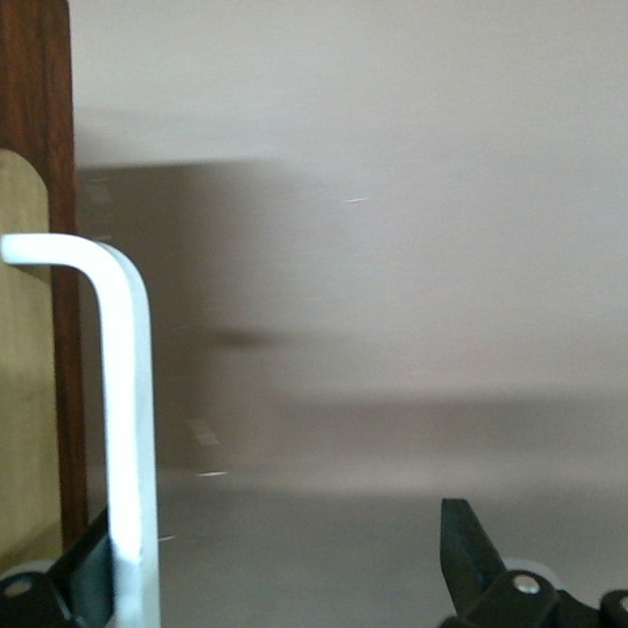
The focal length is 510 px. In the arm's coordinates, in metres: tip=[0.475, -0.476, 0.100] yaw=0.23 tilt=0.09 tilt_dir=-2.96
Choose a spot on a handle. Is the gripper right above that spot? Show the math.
Handle: pixel (126, 394)
Going straight down, the gripper lands at: (323, 418)
Offset right in the image ≈ -0.033 m
Offset up in the image ≈ 0.049 m
Image right, in the arm's axes = (cos(yaw), sin(yaw)) = (cos(0.23), sin(0.23)) = (0.974, 0.228)
Image up, in the arm's axes = (-sin(yaw), cos(yaw)) = (-0.228, 0.974)
Move = offset right * image right + offset up * image up = -0.033 * (0.974, 0.228) + 0.049 * (-0.228, 0.974) = (-0.043, 0.040) m
Goal = tip + move = (0.475, -0.476) + (-0.043, 0.040) = (0.432, -0.436) m
Length of the move = sqrt((-0.043)^2 + 0.040^2) = 0.059 m
Lined up (within 0.02 m)? 0.059 >= 0.02, so no
